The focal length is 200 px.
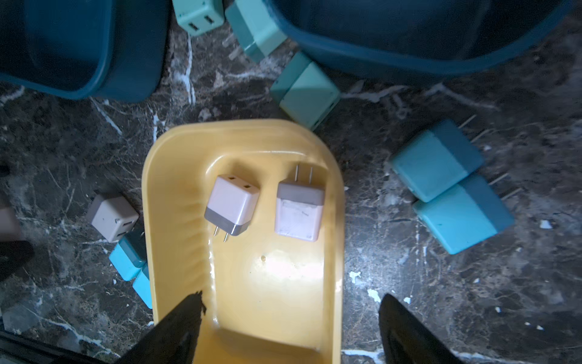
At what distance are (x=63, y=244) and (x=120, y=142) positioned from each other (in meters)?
0.199

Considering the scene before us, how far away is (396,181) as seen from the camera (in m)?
0.179

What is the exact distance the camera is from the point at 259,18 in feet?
0.547

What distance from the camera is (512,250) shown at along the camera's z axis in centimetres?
16.2

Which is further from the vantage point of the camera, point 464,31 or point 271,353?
point 271,353

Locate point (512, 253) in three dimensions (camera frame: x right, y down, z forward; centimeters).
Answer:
(17.9, 5.1, 16.2)

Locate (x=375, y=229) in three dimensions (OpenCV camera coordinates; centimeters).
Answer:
(8.1, 3.8, 18.8)

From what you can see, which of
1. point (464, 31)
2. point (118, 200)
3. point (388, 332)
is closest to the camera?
point (388, 332)

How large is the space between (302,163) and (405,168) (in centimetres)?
8.7

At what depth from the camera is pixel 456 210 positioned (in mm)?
146

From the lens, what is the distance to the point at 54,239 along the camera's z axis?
0.320m

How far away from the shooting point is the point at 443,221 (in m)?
0.150

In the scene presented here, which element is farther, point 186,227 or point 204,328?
point 204,328

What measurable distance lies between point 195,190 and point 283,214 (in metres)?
0.106

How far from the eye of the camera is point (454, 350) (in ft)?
0.597

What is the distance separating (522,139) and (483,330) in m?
0.149

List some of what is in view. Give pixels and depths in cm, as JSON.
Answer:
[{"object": "yellow box", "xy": [164, 205], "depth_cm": 19.2}]

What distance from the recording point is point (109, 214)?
0.242 metres
